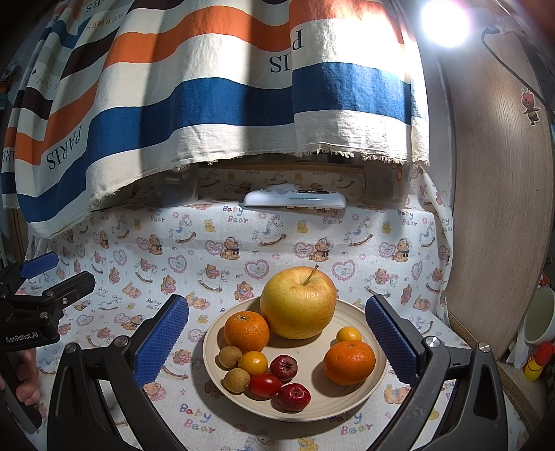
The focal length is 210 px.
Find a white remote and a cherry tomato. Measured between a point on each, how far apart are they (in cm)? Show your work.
White remote: pixel (295, 199), depth ≈ 27.8 cm
Cherry tomato: pixel (265, 384), depth ≈ 14.8 cm
Offset across the image ≈ 17.6 cm
Depth offset = 27.8 - 14.8 = 13.0 cm
Total distance = √(offset across the image² + depth offset²) = √(17.6² + 13.0²) = 21.9 cm
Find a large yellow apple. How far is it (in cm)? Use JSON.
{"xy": [298, 302], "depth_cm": 20.8}
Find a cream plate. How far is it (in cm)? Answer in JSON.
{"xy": [350, 312], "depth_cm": 25.3}
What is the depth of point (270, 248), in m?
0.31
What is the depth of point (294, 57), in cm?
20.7
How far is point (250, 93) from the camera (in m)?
0.26
